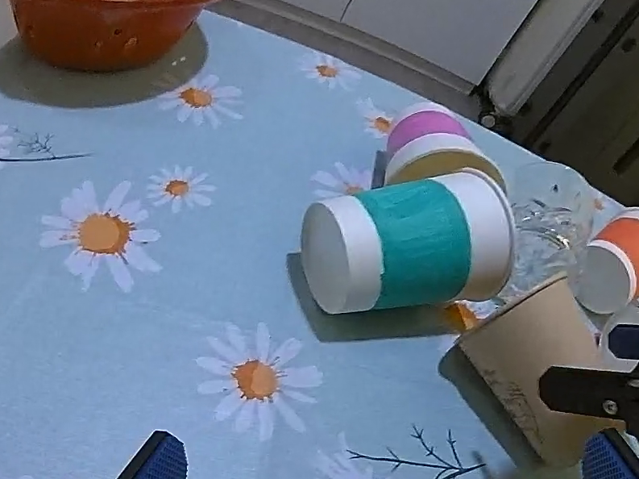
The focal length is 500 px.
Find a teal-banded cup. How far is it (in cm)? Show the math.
Location: (436, 240)
Opposite edges: (301, 251), (513, 230)
Span in the image = √((513 - 301)² + (251 - 230)²) = 213 px
Actual span ≈ 10.6 cm
Depth = focal length × actual span / span in the image = 500 × 10.6 / 213 = 24.9 cm
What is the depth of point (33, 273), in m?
0.181
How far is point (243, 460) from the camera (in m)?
0.185
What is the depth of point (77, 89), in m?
0.252
